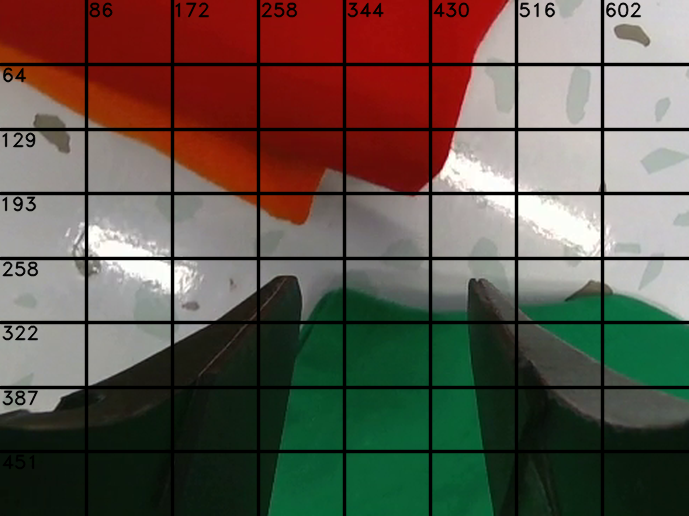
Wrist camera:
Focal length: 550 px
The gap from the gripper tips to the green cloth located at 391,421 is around sixty-nine millimetres.
